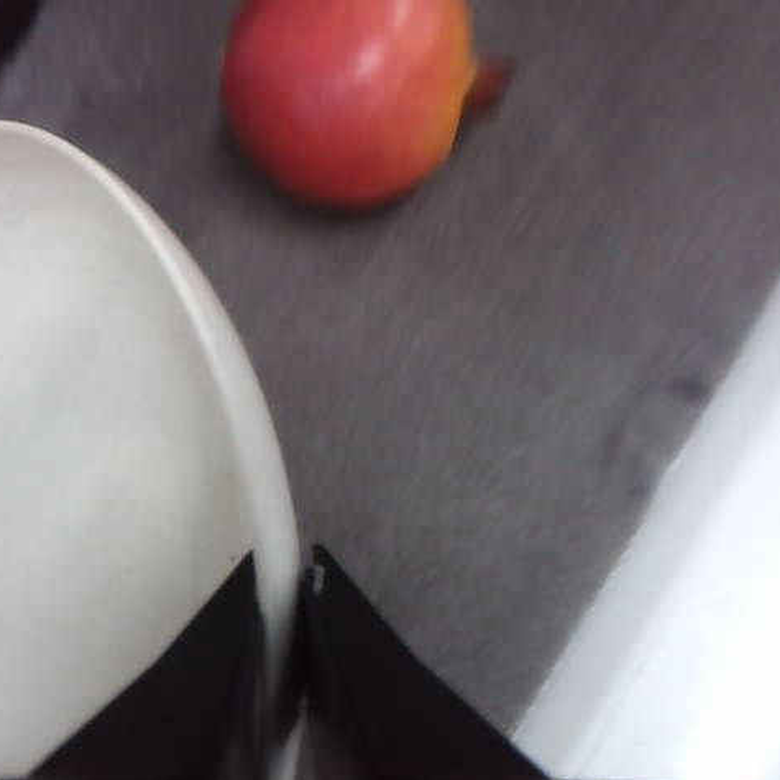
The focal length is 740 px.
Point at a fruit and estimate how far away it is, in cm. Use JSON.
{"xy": [348, 94], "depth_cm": 21.6}
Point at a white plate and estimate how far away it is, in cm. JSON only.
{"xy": [33, 468], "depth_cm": 18.7}
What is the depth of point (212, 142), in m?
0.289
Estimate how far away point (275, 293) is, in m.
0.267
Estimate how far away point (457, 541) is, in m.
0.236
